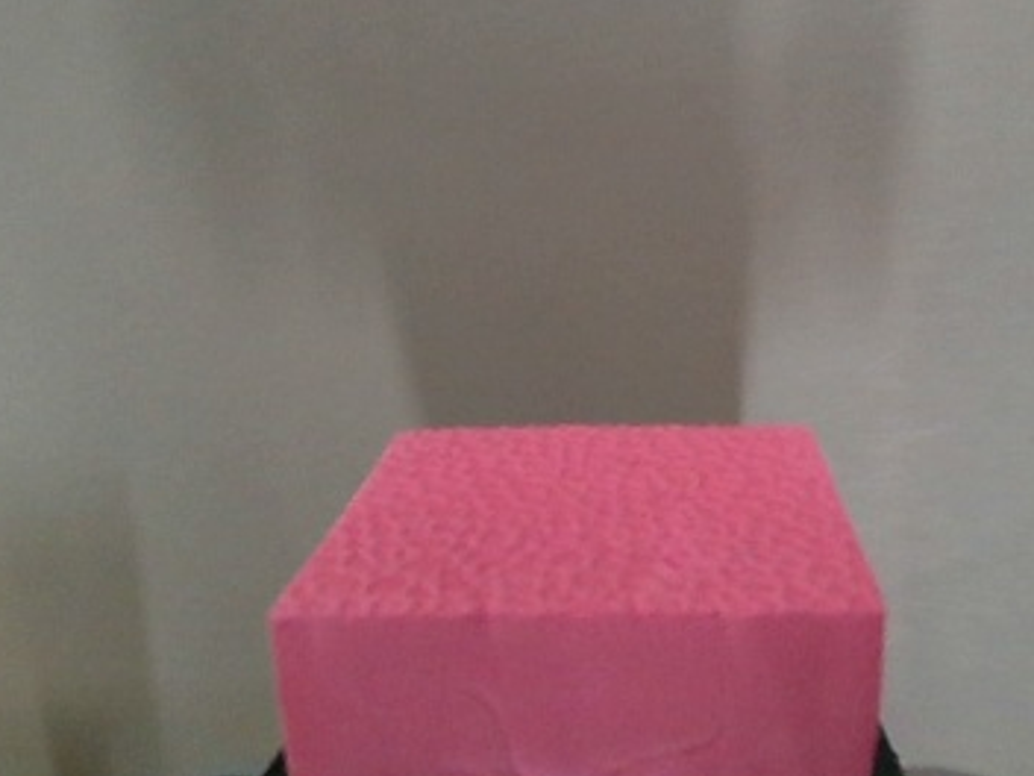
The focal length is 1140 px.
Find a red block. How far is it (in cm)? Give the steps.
Location: (577, 654)
Endpoints: (283, 717), (876, 717)
Apparent size = 876 - 283 = 593 px
Actual size ≈ 5.8 cm
Distance = focal length × actual size / apparent size = 1140 × 5.8 / 593 = 11.2 cm
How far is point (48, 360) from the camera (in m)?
0.23
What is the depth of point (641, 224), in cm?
22.0
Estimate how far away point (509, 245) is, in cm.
22.2
